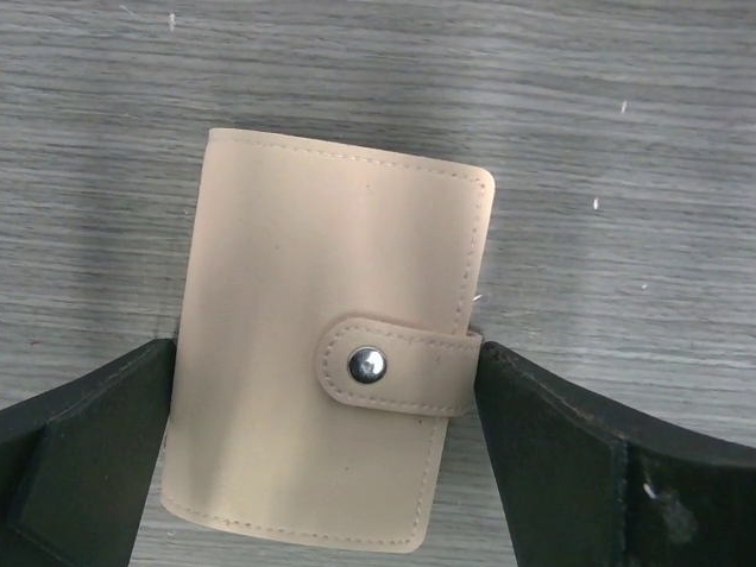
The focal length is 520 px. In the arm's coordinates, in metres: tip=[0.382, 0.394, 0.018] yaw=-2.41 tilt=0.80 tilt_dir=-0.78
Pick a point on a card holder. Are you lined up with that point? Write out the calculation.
Card holder: at (328, 345)
Going straight down, the gripper lands at: (320, 353)
Error right in the image ≈ 0.004 m
Error up in the image ≈ 0.007 m
Image right, in the arm's axes = (cos(yaw), sin(yaw)) = (cos(-2.41), sin(-2.41)) = (-0.744, -0.668)
Image up, in the arm's axes = (-sin(yaw), cos(yaw)) = (0.668, -0.744)
Move = error right * image right + error up * image up = 0.004 * (-0.744, -0.668) + 0.007 * (0.668, -0.744) = (0.002, -0.008) m
Goal = tip + move = (0.382, 0.394) + (0.002, -0.008) = (0.384, 0.386) m
Length of the move = sqrt(0.002^2 + (-0.008)^2) = 0.008 m
Lined up (within 0.02 m)? 0.008 < 0.02, so yes
